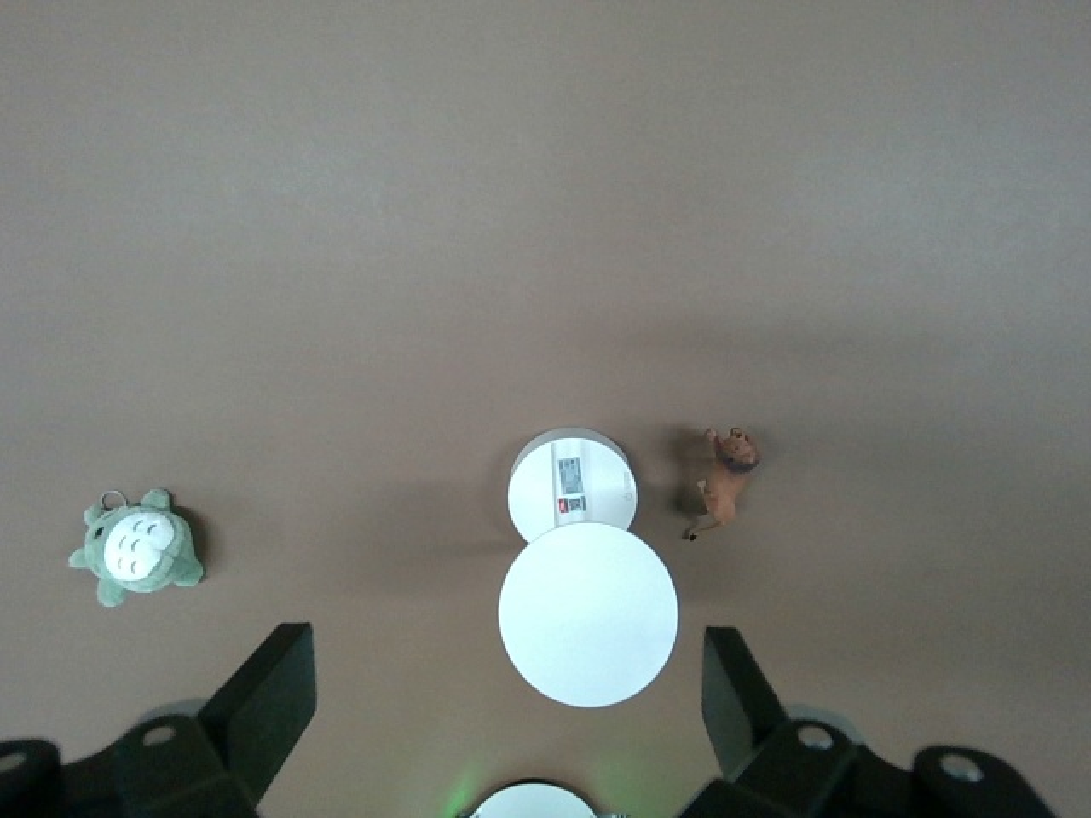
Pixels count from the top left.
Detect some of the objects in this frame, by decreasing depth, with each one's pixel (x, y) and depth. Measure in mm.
1. white round container: [559, 478]; 607 mm
2. green plush keychain: [144, 547]; 579 mm
3. brown dog figurine: [737, 454]; 552 mm

